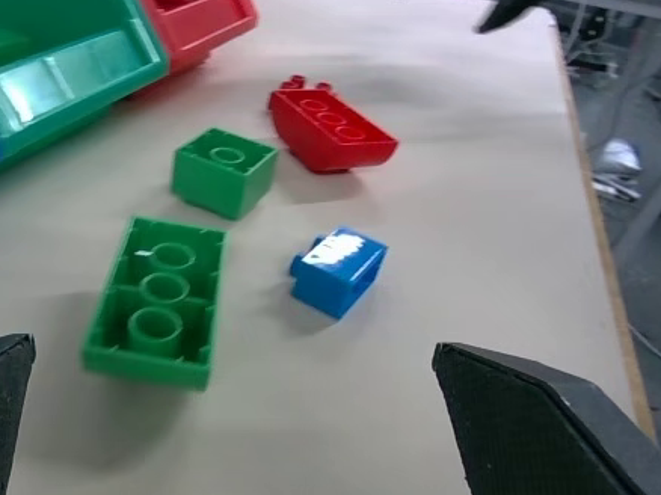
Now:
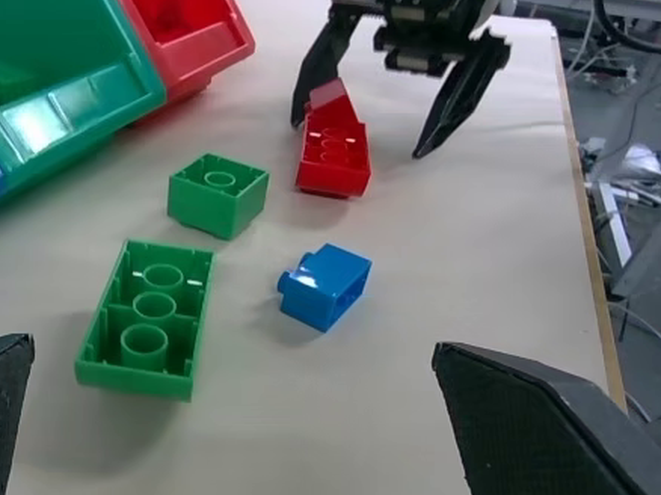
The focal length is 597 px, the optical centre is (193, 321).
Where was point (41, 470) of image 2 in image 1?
[43, 463]
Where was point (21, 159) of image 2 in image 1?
[17, 126]
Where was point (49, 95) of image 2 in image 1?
[46, 60]
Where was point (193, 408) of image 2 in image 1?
[205, 398]
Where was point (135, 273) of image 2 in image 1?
[142, 253]
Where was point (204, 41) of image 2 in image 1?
[207, 11]
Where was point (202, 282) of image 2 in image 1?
[215, 265]
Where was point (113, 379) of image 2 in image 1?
[122, 366]
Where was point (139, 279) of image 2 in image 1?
[147, 259]
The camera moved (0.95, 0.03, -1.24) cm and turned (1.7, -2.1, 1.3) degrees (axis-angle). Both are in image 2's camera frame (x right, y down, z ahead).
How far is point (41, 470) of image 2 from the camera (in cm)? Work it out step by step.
Match in image 1: (43, 463)
Lens distortion: small
Without the rotation = (43, 463) rotated by (-1.7, 2.1, -1.3) degrees = (68, 484)
Shift in x = 68 − 41 = 27 px
Pixels from centre = 68 − 193 = -125 px
Depth = (focal length × move right − pixels from centre × move ahead) ÷ shift = (597 × 0.95 − (-125) × (-1.24)) ÷ 27 = (567.15 − 155) ÷ 27 = 412.15 ÷ 27 = 15.3 cm
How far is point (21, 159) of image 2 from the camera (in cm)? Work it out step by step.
Match in image 1: (17, 126)
Lens distortion: small
Without the rotation = (17, 126) rotated by (-1.7, 2.1, -1.3) degrees = (38, 151)
Shift in x = 38 − 21 = 17 px
Pixels from centre = 38 − 193 = -155 px
Depth = (focal length × move right − pixels from centre × move ahead) ÷ shift = (597 × 0.95 − (-155) × (-1.24)) ÷ 17 = (567.15 − 192.2) ÷ 17 = 374.95 ÷ 17 = 22.1 cm
